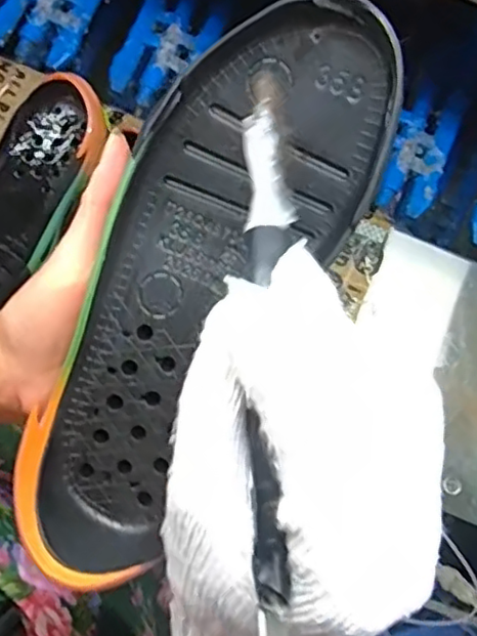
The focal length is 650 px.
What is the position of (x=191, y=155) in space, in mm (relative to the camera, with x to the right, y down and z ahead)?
(-20, -70, 274)

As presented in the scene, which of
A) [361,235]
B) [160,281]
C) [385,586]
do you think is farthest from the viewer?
[361,235]

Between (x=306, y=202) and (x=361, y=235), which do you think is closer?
(x=306, y=202)

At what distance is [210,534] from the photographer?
0.662ft

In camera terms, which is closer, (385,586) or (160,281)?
(385,586)

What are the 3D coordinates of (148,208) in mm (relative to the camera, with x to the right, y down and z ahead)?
(-39, -47, 277)

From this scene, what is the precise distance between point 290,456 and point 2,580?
0.233 meters

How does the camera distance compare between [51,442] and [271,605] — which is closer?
[271,605]

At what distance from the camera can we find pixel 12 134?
586 millimetres

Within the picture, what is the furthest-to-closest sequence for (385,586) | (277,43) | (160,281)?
(160,281), (277,43), (385,586)

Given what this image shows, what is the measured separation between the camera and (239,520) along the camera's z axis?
200 mm

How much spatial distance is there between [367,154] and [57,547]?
213 mm

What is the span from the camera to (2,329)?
29.6cm

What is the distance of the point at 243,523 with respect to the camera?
20.0 cm

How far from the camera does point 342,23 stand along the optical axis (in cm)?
24.1

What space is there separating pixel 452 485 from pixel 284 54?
49.0 cm

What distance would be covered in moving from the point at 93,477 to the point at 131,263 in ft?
0.317

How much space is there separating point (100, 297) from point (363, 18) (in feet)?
0.508

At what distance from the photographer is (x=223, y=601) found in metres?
0.204

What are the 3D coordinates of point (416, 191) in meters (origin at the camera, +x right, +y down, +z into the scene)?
(0.189, -0.135, 0.679)

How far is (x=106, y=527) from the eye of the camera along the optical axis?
288 mm

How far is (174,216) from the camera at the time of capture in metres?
0.279

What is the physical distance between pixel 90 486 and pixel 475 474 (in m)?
0.449
